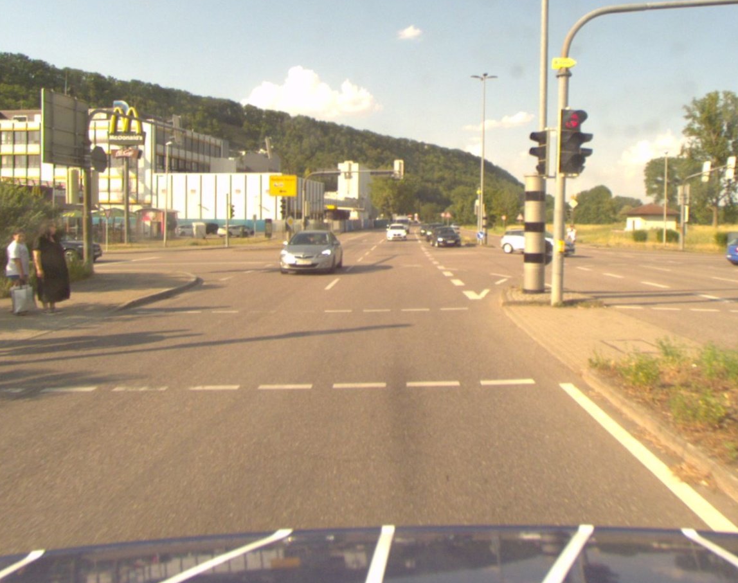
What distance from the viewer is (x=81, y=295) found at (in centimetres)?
1340

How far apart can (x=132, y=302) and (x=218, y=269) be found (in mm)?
11540

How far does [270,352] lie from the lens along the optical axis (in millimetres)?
8099

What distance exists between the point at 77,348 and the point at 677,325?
9349 mm

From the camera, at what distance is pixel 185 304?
515 inches

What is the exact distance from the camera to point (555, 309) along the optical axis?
1032cm

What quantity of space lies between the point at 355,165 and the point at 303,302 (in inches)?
1236

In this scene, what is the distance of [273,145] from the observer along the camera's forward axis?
31498 millimetres

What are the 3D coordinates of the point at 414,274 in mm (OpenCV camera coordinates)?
(1602, -646, 19822)

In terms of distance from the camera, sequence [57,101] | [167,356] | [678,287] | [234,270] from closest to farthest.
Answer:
[167,356] < [678,287] < [57,101] < [234,270]

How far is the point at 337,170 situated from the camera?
4270 centimetres

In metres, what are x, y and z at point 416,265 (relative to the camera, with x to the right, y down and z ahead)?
(2.00, -1.11, 23.73)

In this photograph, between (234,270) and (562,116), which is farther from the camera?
(234,270)

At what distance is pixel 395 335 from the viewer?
9079mm

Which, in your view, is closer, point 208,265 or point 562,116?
point 562,116

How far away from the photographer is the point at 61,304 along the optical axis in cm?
1049

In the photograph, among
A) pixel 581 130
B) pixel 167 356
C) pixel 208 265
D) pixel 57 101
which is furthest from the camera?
pixel 208 265

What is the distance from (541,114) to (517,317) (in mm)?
4490

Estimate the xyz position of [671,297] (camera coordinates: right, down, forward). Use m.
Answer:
(7.14, 0.11, 13.59)

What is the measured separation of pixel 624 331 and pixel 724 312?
13.3 ft

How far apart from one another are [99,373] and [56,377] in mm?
453

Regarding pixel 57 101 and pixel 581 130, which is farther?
pixel 57 101

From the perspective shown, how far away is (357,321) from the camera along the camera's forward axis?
34.0 ft
